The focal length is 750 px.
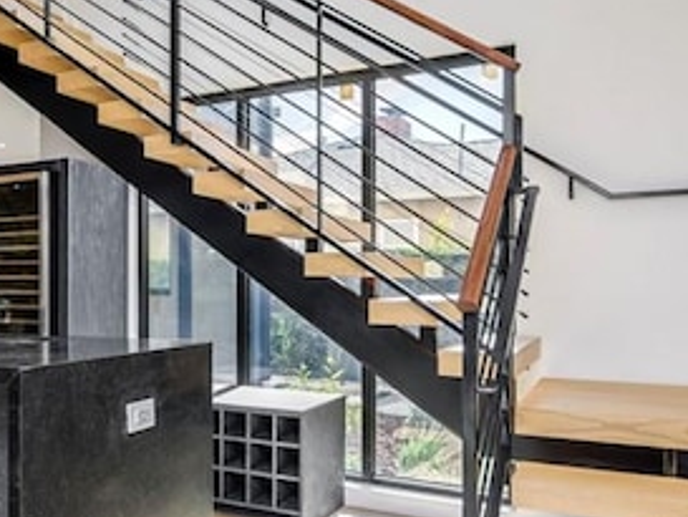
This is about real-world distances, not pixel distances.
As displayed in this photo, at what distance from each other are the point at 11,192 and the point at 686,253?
13.8 feet

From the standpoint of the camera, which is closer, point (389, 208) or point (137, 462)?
point (137, 462)

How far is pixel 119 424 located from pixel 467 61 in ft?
10.1

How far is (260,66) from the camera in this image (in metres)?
4.83

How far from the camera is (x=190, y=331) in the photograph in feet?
17.4

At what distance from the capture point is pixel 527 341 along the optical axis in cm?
379

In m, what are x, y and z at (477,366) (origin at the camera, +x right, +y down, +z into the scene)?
(0.42, 0.37, 2.69)

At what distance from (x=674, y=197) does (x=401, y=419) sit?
1.83 metres

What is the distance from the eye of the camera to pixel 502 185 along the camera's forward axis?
2.90 meters

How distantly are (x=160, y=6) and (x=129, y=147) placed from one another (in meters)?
2.04

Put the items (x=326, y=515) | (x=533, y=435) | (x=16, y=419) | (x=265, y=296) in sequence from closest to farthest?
(x=16, y=419) → (x=533, y=435) → (x=326, y=515) → (x=265, y=296)

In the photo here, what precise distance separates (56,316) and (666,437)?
3.69 m

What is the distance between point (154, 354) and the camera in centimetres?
224

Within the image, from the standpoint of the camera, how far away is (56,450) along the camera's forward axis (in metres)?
1.82

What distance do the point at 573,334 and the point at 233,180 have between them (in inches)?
73.6

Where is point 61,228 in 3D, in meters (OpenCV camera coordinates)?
(-1.98, -0.22, 4.99)

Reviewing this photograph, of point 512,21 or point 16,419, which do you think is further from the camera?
point 512,21

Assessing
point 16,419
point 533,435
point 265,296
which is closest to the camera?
point 16,419

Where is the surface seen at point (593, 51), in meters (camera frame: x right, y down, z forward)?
(1.16, -1.01, 4.15)

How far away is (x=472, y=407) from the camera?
2621mm

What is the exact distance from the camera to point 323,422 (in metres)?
4.30

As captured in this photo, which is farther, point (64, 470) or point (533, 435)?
point (533, 435)

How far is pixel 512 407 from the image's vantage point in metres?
3.10
